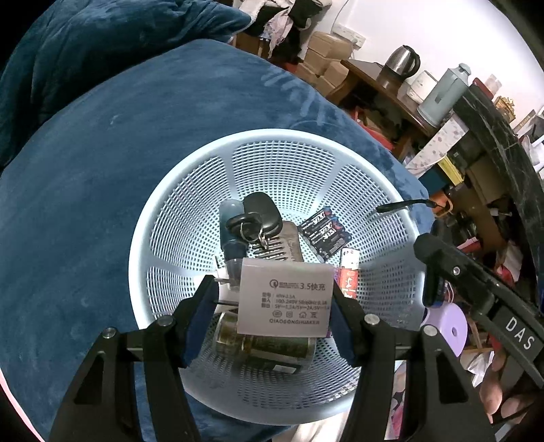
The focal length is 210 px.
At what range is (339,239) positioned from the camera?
0.742ft

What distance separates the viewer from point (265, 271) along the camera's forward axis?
0.309 ft

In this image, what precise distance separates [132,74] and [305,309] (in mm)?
630

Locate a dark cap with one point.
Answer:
(226,237)

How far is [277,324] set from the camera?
88 millimetres

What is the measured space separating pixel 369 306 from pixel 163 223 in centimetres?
21.9

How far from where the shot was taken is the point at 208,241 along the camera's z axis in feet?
0.681

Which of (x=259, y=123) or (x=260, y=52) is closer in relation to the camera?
(x=259, y=123)

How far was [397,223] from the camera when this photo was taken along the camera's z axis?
0.188 metres

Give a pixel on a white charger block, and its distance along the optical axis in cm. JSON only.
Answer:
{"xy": [285, 299], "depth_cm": 9.2}

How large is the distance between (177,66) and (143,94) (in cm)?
13.3

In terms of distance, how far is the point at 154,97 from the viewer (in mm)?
311

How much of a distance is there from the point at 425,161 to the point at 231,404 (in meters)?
0.975

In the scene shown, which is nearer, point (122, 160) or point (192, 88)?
point (122, 160)

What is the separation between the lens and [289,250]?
21.5 cm

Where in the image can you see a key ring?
(258, 217)

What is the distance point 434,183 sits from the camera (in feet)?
2.374

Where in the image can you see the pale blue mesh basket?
(190, 190)

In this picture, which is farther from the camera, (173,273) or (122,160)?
(122,160)

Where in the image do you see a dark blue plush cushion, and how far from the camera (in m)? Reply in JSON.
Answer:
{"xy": [102, 204], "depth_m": 0.213}

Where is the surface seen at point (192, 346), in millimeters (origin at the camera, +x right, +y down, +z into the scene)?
(-31, 47, 69)

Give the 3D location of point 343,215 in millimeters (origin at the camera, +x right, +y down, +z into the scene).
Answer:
(85, -14, 238)
